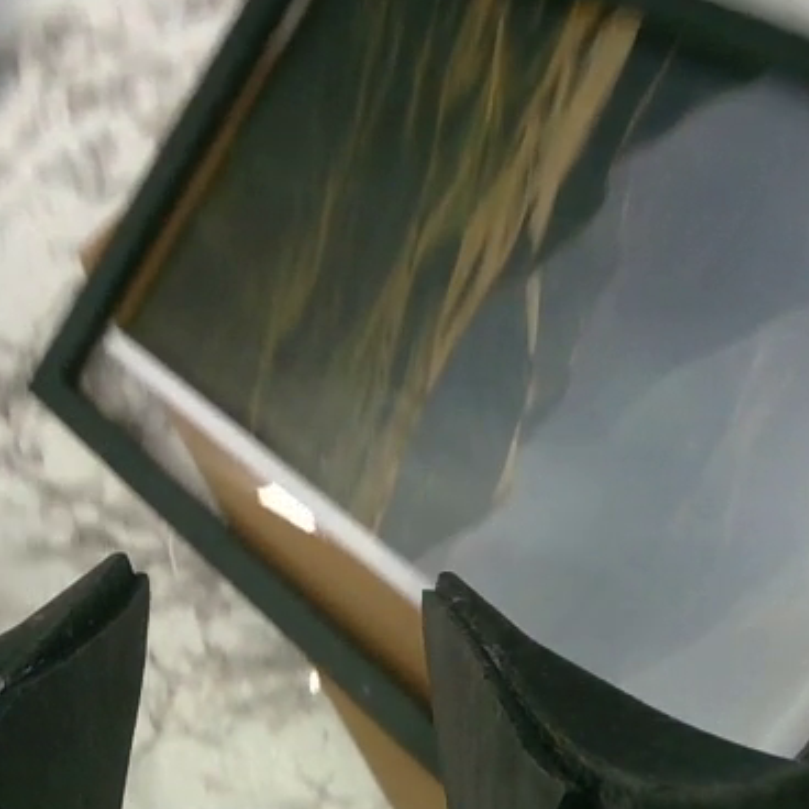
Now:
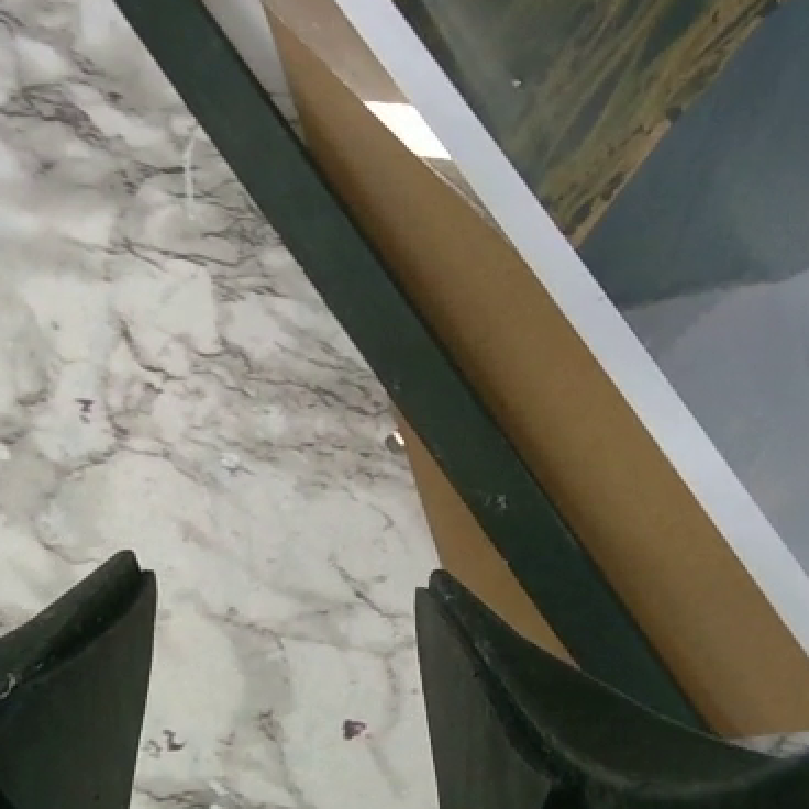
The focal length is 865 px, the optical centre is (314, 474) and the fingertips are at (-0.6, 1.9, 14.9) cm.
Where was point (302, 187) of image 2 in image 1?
[235, 553]
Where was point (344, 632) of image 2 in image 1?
out of view
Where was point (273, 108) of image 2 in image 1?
[209, 514]
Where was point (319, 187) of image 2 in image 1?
[246, 552]
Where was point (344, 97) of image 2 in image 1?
[248, 501]
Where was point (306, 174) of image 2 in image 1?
[237, 546]
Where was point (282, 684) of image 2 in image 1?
out of view
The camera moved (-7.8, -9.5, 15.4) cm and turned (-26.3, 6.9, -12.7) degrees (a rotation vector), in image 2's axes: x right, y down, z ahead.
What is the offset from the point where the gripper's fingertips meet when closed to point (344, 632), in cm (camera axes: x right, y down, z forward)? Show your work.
Match in image 1: out of view, so can't triangulate
Estimated depth: about 30.2 cm
Right of the camera = (x - centre x) * depth / focal length = (344 - 314) * 30.2 / 865 = 1.0 cm
Down from the camera = (y - centre y) * depth / focal length = (632 - 474) * 30.2 / 865 = 5.5 cm
From the fingertips = (right, down, depth) - fingertips = (1.0, 5.5, 30.2) - (-0.6, 1.9, 14.9) = (1.6, 3.6, 15.3) cm
Between the fingers? no
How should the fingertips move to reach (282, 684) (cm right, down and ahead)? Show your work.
Match in image 1: out of view, so can't triangulate
Estimated depth: about 31.7 cm
Right of the camera = (x - centre x) * depth / focal length = (282 - 314) * 31.7 / 865 = -1.2 cm
Down from the camera = (y - centre y) * depth / focal length = (684 - 474) * 31.7 / 865 = 7.7 cm
From the fingertips = (right, down, depth) - fingertips = (-1.2, 7.7, 31.7) - (-0.6, 1.9, 14.9) = (-0.6, 5.8, 16.8) cm
Between the fingers? no
